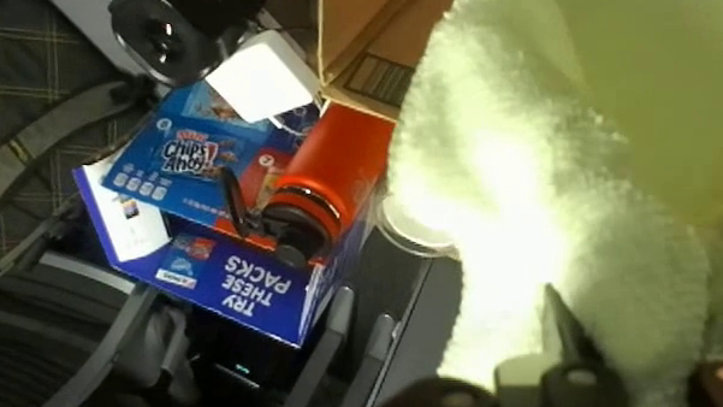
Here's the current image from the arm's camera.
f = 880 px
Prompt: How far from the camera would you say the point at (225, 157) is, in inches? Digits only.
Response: 36.1

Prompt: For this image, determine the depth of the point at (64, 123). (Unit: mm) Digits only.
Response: 1496

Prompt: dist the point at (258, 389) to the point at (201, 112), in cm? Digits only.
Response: 186.7

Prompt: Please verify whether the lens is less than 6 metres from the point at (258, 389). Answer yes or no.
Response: Yes.

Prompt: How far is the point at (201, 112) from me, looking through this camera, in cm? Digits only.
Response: 95.2

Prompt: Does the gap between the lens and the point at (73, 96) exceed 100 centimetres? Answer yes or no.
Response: Yes.

